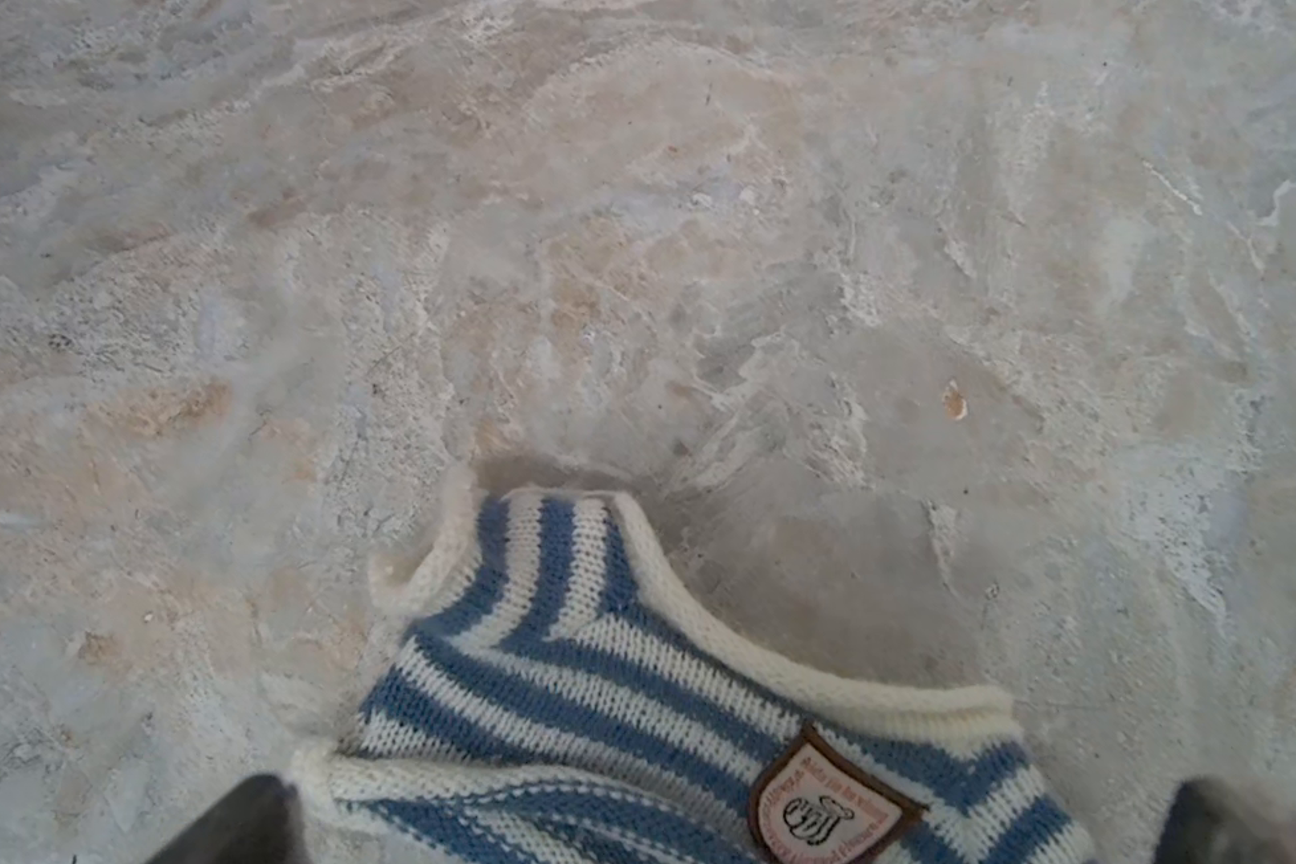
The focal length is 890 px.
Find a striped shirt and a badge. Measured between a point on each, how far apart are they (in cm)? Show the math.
Striped shirt: pixel (657, 745), depth ≈ 21.9 cm
Badge: pixel (823, 807), depth ≈ 21.2 cm
Offset in the image plane ≈ 4.1 cm
Depth offset = 21.9 - 21.2 = 0.7 cm
Distance = √(offset in the image plane² + depth offset²) = √(4.1² + 0.7²) = 4.2 cm
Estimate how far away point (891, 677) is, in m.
0.244
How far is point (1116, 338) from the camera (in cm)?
29.8
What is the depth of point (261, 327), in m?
0.264
